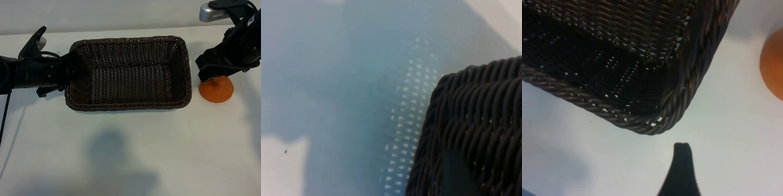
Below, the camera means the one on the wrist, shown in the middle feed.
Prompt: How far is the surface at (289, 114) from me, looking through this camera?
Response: Depth: 139 millimeters.

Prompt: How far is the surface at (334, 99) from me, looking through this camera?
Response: Depth: 156 millimeters.

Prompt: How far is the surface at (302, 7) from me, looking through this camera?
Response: Depth: 143 millimeters.

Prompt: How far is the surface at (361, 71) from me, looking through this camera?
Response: Depth: 167 millimeters.

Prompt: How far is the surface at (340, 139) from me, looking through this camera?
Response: Depth: 159 millimeters.

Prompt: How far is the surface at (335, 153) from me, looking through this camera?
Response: Depth: 158 millimeters.

